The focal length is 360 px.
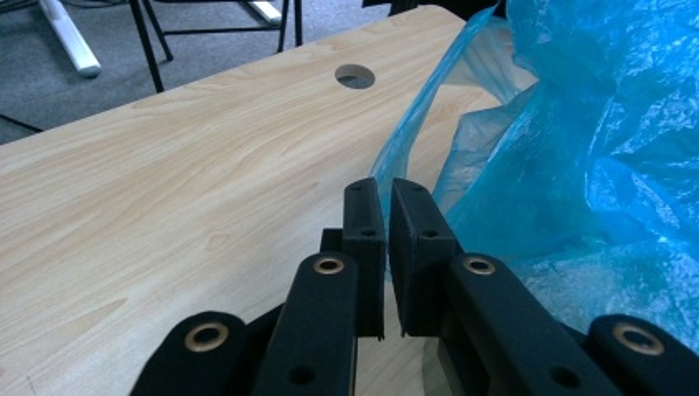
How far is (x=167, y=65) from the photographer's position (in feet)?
4.41

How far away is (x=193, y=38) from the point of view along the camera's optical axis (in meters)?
1.46

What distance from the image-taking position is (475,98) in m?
0.44

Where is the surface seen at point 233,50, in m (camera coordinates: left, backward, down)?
(0.471, -1.443, -0.600)

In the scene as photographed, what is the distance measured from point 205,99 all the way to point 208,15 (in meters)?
1.41

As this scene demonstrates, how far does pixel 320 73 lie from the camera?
43.4 cm

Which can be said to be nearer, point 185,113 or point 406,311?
point 406,311

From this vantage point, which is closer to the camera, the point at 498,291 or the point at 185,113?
the point at 498,291

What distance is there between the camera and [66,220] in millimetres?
281

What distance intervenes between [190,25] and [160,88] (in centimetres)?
59.4

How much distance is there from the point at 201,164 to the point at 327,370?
0.32 m

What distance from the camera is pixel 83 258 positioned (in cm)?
26.6

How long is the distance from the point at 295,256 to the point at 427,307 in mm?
219

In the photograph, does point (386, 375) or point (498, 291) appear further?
point (386, 375)

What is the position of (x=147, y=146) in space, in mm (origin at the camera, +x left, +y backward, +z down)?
(190, -335, -50)

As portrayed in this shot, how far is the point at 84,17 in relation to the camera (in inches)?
57.25

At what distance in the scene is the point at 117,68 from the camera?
1.30m
